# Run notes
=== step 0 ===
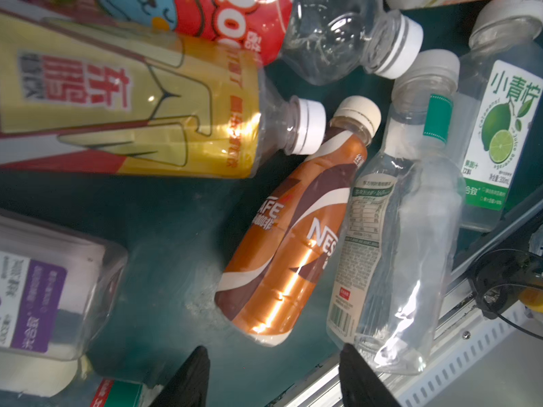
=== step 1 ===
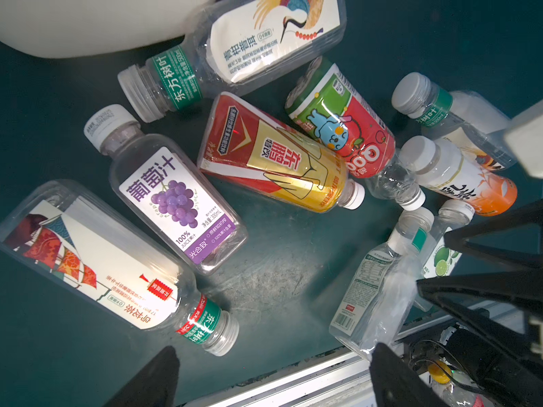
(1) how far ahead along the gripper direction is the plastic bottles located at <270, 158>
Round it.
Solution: 14 centimeters
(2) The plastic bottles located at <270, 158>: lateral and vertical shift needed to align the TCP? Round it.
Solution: 0 centimeters to the left, then 4 centimeters up
